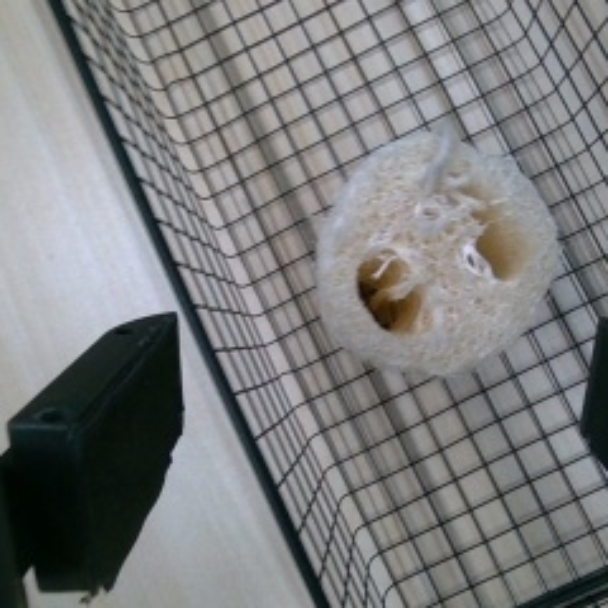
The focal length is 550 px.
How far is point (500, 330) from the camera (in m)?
0.143
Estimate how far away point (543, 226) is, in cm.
13.8
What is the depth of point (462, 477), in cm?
21.4
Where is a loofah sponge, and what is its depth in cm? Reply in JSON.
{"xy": [434, 267], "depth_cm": 14.1}
